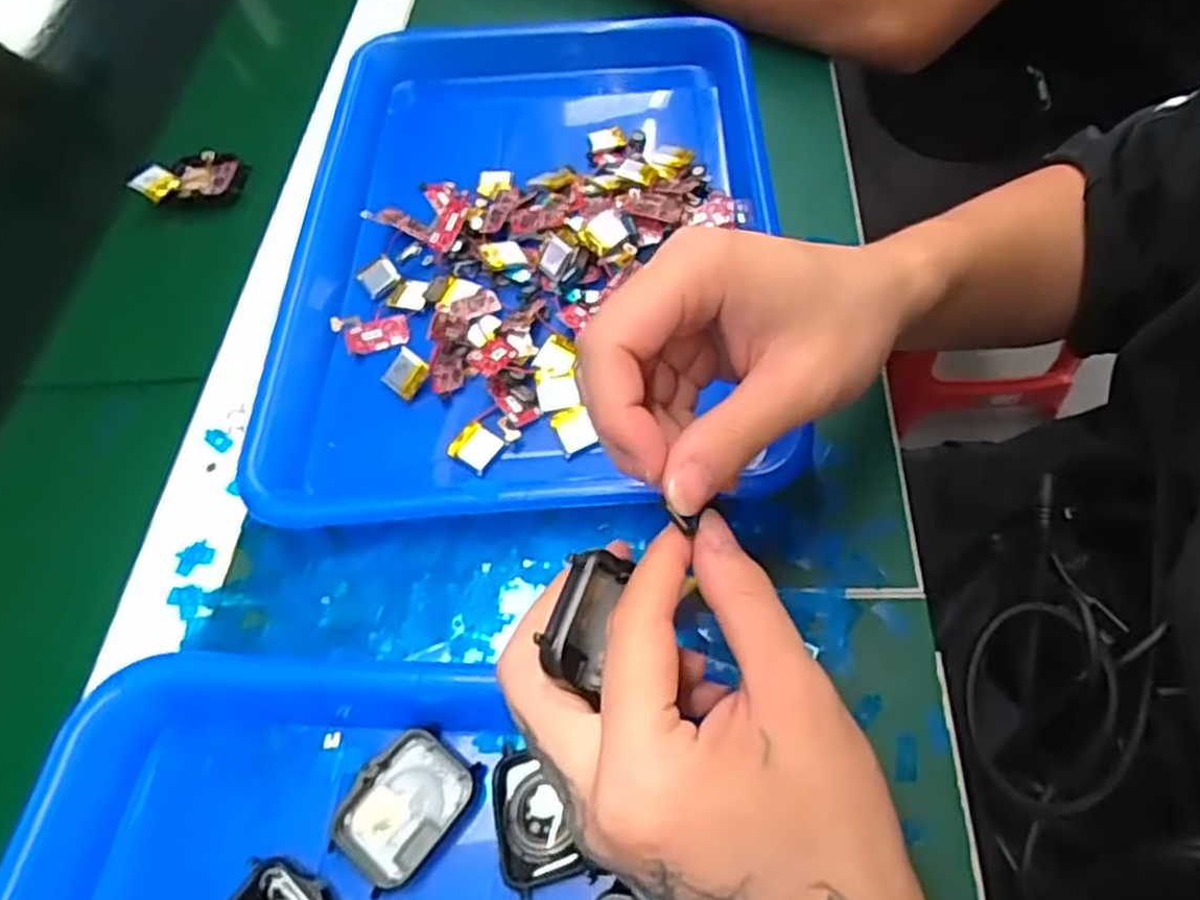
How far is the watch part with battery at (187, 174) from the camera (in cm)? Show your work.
Endpoints: (131, 177), (247, 177)
Actual size ≈ 7.0 cm
Size in the image = 247 − 131 = 116 px
Focal length ≈ 770 px
Distance from the camera = focal length × actual size / size in the image = 770 × 7.0 / 116 = 46.5 cm
